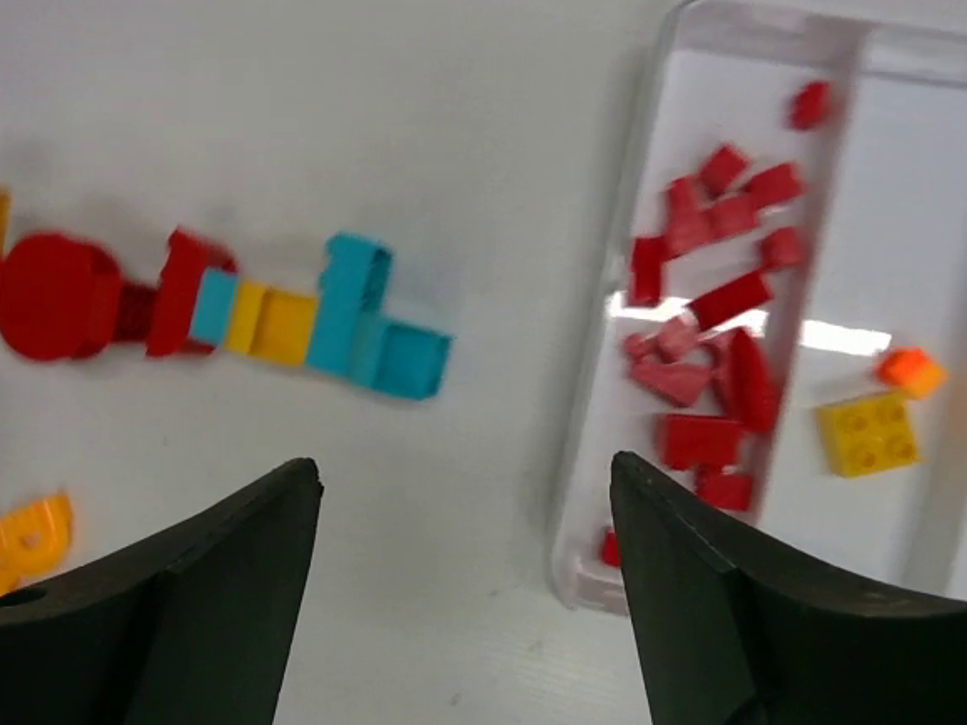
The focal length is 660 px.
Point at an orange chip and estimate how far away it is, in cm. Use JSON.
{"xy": [911, 371], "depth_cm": 28.5}
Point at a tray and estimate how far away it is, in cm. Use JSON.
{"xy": [936, 197], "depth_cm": 29.7}
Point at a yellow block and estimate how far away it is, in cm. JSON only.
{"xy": [867, 435], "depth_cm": 28.3}
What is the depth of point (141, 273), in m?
0.355
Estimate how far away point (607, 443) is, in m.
0.317
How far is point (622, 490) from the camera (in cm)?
13.7
